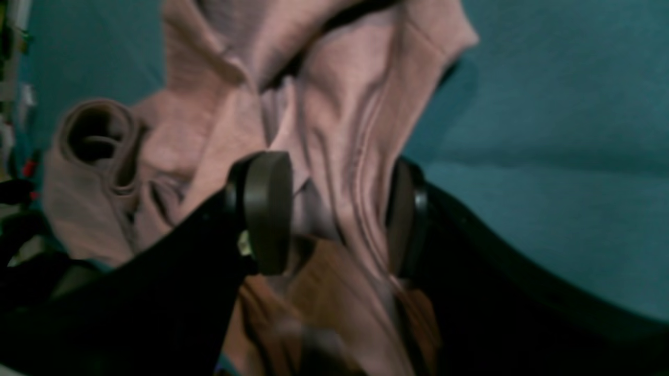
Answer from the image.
- distance from camera to the spot at (261, 207): 8.3 centimeters
